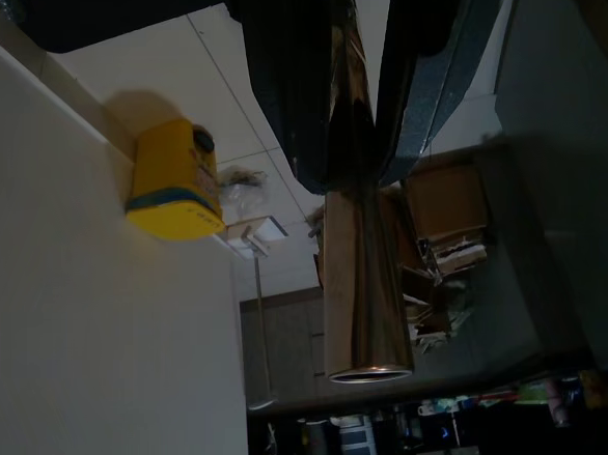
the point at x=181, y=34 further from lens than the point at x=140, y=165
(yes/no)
No.
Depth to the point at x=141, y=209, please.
Approx. 38.8 in.
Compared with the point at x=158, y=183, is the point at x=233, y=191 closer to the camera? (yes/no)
No.
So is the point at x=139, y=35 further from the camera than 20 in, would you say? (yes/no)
Yes.
